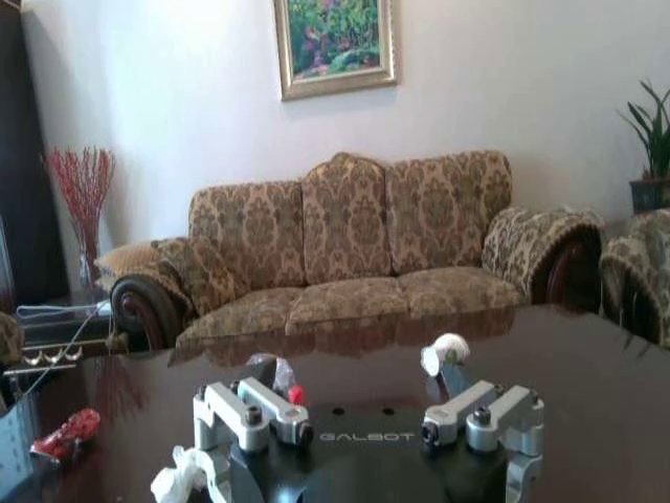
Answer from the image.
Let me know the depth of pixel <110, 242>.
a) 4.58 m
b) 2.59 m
b
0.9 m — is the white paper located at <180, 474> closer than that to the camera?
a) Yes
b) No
a
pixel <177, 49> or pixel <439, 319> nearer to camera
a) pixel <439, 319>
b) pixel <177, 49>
a
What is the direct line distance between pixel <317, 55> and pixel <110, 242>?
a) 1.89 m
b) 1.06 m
a
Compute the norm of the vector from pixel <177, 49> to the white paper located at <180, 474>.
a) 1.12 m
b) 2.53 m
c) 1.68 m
b
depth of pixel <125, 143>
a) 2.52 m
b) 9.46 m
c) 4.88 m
a
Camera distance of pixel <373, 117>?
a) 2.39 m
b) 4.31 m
a
